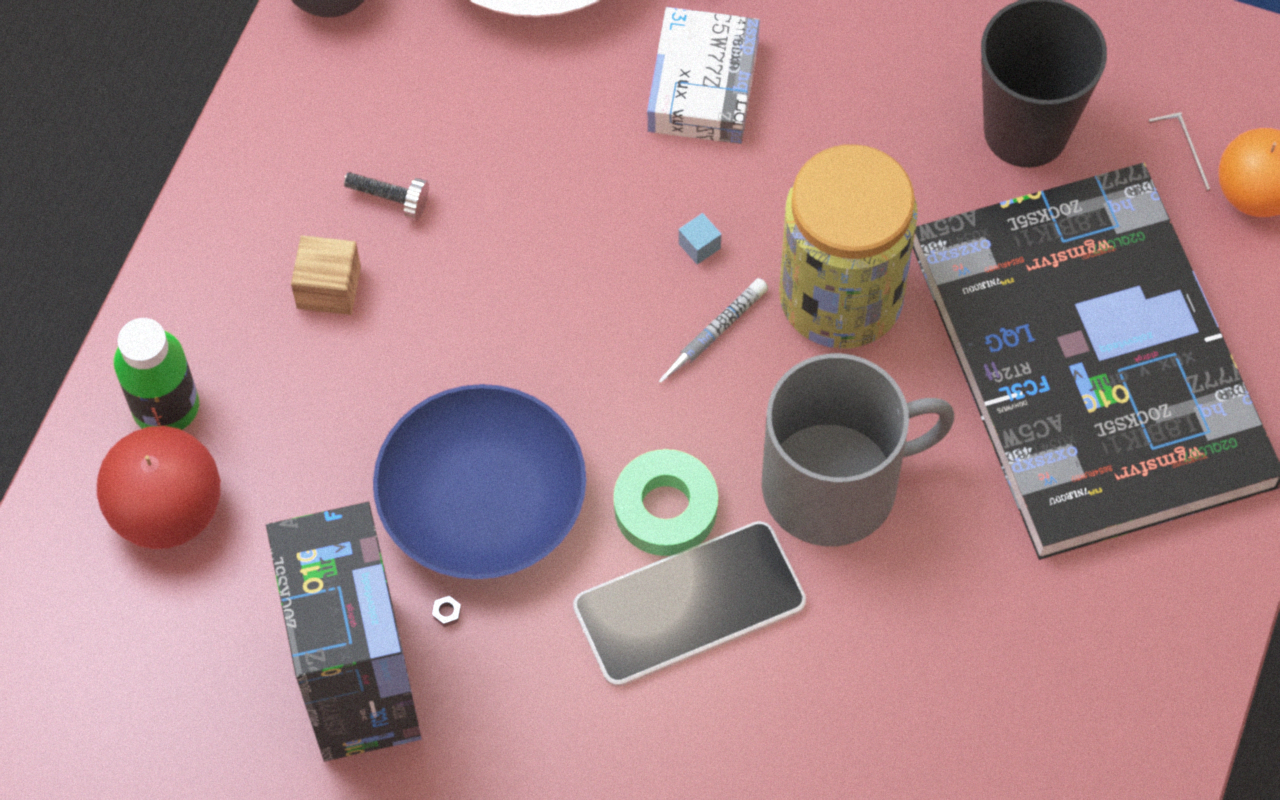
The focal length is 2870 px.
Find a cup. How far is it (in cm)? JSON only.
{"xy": [1038, 68], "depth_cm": 199.2}
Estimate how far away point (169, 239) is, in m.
1.978
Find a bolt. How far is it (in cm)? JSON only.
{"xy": [393, 192], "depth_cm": 197.2}
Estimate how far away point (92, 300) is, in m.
2.997
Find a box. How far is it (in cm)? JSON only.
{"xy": [703, 75], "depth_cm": 199.8}
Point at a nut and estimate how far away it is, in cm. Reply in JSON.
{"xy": [446, 603], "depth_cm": 185.4}
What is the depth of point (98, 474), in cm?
184.4
